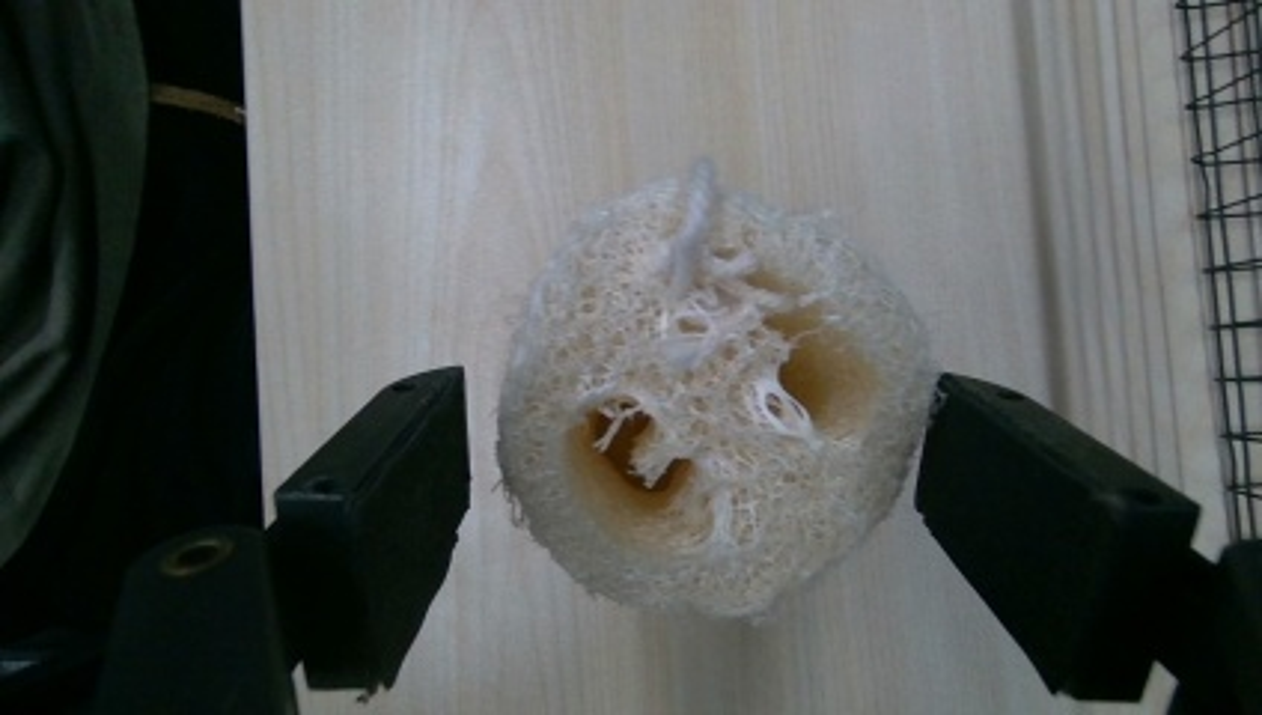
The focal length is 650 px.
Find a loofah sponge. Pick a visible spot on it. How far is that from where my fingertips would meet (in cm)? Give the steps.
Where the fingertips would meet: pixel (681, 395), depth ≈ 11.2 cm
Loofah sponge: pixel (715, 394), depth ≈ 8.9 cm
Ahead = object depth - fingertip depth = 8.9 - 11.2 = -2.3 cm
Right of the fingertips ≈ 0.3 cm
Down from the fingertips ≈ -0.1 cm
Total distance = √(ahead² + right² + down²) = √((-2.3)² + 0.3² + (-0.1)²) = 2.3 cm
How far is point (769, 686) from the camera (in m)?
0.16
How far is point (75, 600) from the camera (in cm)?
27.1
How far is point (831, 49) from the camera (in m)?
0.17
